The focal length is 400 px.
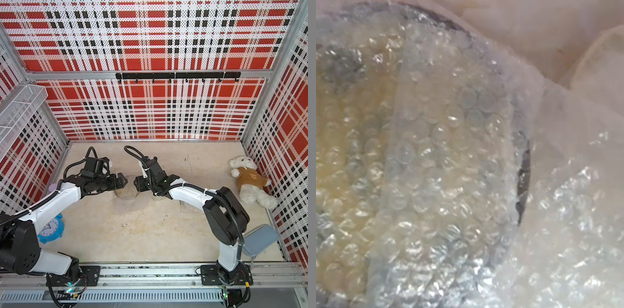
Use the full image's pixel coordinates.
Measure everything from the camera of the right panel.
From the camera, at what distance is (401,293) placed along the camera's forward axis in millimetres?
214

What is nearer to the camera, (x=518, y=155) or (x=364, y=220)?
(x=364, y=220)

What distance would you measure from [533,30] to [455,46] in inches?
2.28

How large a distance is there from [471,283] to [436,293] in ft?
0.071

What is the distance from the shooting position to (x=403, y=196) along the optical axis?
21.6cm

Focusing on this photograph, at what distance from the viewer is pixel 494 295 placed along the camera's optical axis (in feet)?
0.785

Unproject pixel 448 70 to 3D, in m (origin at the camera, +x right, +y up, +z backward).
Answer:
(-0.013, 0.046, -0.230)

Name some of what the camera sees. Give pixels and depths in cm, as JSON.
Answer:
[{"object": "round yellow dark-rimmed ceramic plate", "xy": [317, 149], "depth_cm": 19.6}]

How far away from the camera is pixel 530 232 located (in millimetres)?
251

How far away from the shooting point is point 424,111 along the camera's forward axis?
0.222 metres

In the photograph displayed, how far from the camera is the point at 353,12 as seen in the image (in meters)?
0.206

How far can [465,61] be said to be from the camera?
23.5cm

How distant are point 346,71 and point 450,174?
0.257ft

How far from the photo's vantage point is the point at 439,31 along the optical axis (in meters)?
0.228

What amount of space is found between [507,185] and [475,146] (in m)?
0.030

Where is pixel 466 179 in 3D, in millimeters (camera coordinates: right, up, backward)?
(-3, -13, -233)
